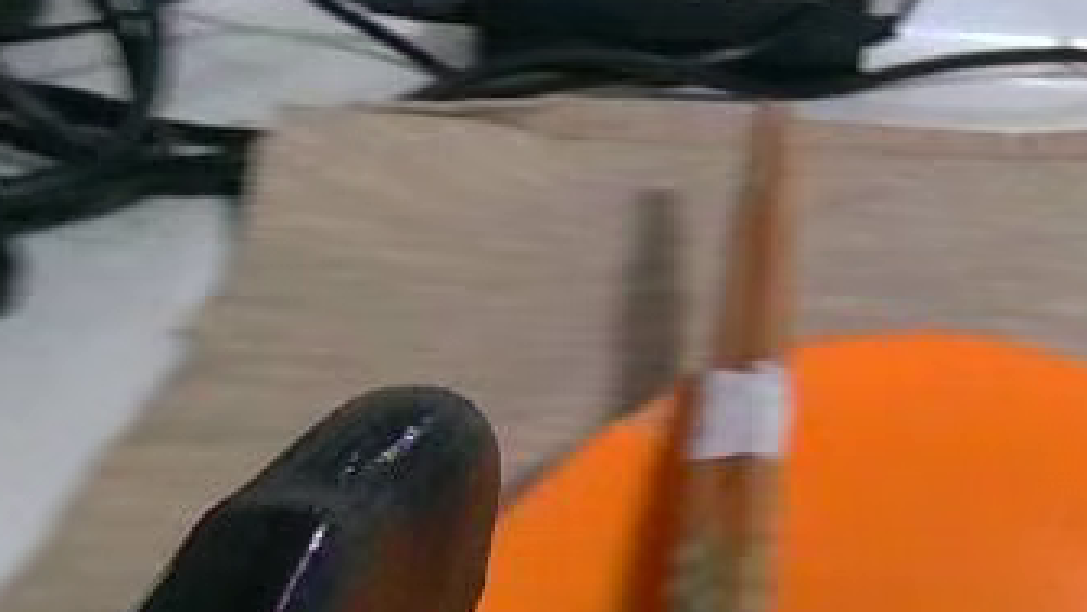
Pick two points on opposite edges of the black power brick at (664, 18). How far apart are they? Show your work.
Actual size ≈ 14.2 cm
Opposite edges: (473, 10), (883, 29)
Size in pixels = sqrt((883 - 473)^2 + (29 - 10)^2) = 410 px
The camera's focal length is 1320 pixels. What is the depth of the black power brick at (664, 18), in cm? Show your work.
Distance = focal length * actual size / size in pixels = 1320 * 14.2 / 410 = 45.7 cm
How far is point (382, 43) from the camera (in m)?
0.442
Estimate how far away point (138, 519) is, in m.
0.213
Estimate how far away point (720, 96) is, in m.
0.442
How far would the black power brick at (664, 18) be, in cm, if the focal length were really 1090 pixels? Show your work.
Distance = focal length * actual size / size in pixels = 1090 * 14.2 / 410 = 37.8 cm
